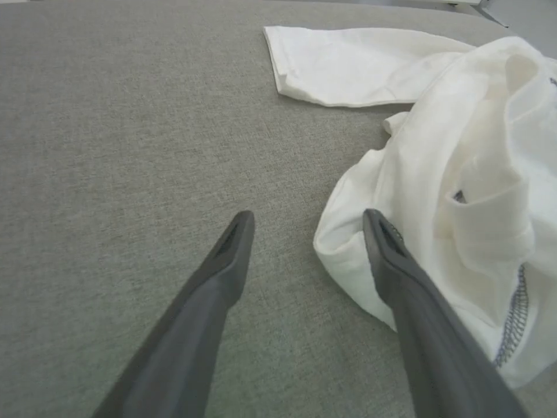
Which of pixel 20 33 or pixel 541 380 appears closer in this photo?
pixel 541 380

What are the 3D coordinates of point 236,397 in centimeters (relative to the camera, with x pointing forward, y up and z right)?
(11.2, -7.3, -1.6)

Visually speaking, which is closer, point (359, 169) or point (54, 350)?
point (54, 350)

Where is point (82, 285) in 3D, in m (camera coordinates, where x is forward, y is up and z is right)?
(0.119, -0.031, -0.079)

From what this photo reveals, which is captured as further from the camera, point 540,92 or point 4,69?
point 4,69

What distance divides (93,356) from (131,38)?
20.4cm

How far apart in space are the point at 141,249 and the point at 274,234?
6.1 centimetres

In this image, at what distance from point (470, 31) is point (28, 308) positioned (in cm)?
52.6

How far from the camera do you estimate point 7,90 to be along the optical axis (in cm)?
15.9

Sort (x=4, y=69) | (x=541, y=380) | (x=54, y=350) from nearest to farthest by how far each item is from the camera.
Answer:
(x=54, y=350) → (x=541, y=380) → (x=4, y=69)

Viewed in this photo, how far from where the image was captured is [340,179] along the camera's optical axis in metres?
0.16

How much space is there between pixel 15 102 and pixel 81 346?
13.7 centimetres

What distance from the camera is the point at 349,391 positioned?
0.12 m

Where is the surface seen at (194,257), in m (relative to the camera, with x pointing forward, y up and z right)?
(0.132, -0.022, -0.038)

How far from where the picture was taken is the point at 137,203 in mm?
139

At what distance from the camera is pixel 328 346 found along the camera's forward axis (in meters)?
0.13

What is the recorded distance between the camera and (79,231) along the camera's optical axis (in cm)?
12.8

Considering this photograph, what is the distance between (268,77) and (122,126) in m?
0.10

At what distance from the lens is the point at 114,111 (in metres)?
0.16

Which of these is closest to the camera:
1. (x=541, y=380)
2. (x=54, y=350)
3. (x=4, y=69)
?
(x=54, y=350)

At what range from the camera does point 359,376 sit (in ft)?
0.41

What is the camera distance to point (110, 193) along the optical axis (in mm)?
139

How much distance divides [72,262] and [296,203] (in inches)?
4.10
